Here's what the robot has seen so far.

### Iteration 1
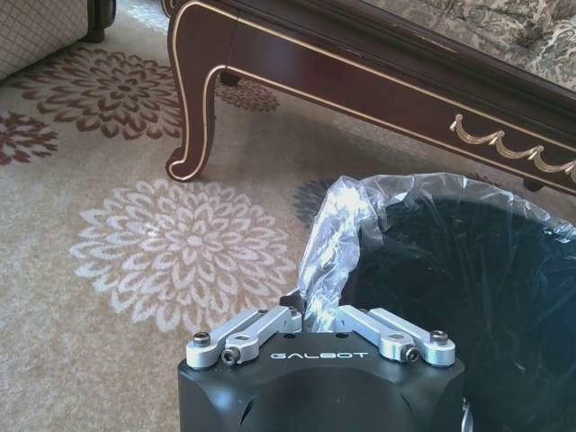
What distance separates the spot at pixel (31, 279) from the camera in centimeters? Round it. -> 58 cm.
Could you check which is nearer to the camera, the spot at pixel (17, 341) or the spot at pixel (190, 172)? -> The spot at pixel (17, 341).
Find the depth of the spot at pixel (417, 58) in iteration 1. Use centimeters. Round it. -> 67 cm.

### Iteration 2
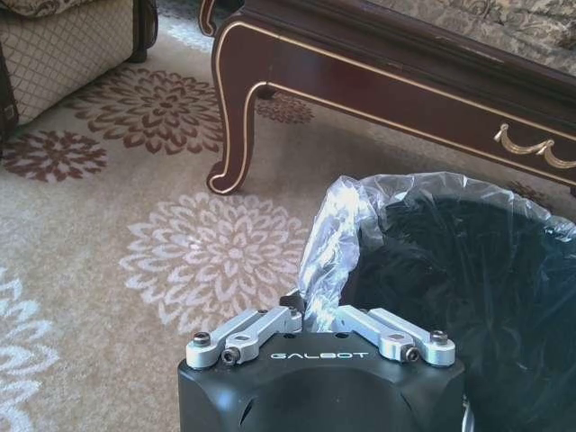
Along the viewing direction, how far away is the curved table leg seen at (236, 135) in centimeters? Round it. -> 80 cm.
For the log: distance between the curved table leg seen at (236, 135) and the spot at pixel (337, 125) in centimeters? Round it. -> 74 cm.
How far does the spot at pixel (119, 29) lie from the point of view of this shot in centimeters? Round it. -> 111 cm.

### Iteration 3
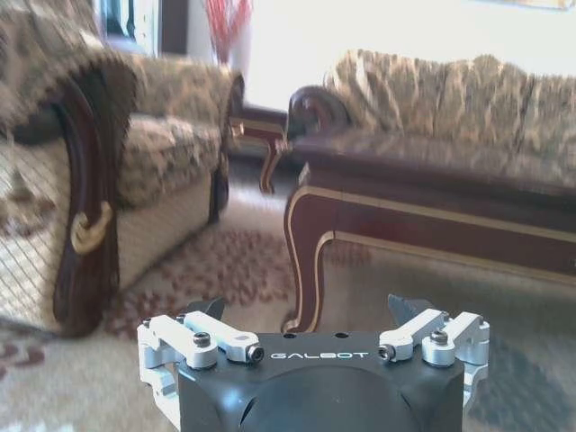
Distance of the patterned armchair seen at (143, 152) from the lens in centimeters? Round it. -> 84 cm.
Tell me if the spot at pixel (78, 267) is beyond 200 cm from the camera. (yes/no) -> No.
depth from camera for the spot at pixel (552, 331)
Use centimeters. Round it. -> 111 cm.
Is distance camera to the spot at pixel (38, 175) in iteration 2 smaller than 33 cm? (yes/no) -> No.
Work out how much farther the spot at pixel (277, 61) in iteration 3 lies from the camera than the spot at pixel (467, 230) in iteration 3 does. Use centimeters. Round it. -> 186 cm.

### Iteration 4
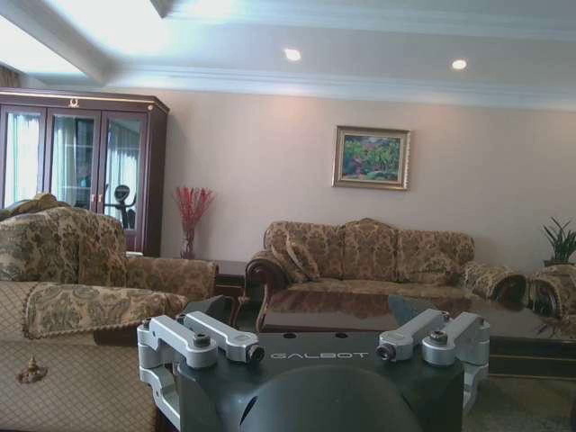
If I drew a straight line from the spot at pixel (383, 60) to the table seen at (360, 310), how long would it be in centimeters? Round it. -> 236 cm.
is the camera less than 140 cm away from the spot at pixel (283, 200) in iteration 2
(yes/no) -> Yes.
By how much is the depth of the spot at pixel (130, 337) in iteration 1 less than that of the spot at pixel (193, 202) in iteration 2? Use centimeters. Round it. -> 29 cm.
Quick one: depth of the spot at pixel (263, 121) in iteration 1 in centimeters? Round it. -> 127 cm.
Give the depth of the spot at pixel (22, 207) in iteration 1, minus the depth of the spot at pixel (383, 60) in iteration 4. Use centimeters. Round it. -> -255 cm.
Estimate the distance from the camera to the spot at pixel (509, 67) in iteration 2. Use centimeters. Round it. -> 63 cm.
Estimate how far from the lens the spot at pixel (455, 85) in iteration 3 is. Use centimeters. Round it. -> 220 cm.
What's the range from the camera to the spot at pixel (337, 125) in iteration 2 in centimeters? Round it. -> 144 cm.
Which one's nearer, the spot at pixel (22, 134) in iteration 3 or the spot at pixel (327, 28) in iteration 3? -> The spot at pixel (22, 134) in iteration 3.
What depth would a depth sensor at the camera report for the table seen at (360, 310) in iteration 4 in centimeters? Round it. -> 202 cm.
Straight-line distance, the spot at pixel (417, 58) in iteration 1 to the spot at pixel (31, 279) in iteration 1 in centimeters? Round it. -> 78 cm.
